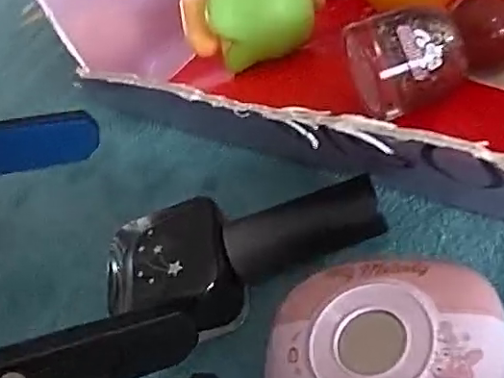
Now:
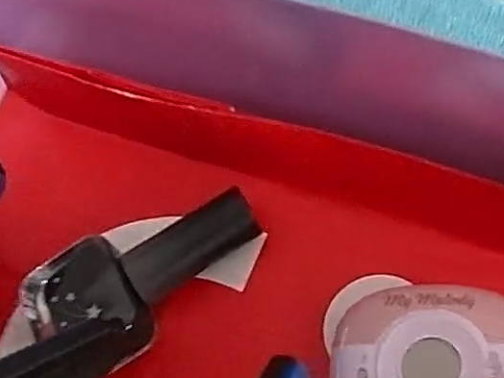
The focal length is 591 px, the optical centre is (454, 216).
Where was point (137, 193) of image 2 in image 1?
out of view
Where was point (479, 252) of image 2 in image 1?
out of view
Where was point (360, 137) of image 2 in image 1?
out of view
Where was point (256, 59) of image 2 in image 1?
out of view
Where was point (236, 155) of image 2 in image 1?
out of view
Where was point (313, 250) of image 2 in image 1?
out of view
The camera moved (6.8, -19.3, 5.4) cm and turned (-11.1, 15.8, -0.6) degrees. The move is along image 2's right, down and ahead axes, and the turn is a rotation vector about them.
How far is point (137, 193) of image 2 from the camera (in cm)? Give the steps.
Match in image 1: out of view, so can't triangulate
Estimated depth ~ 17.1 cm
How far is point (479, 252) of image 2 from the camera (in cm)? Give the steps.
Match in image 1: out of view, so can't triangulate
Estimated depth ~ 16.8 cm
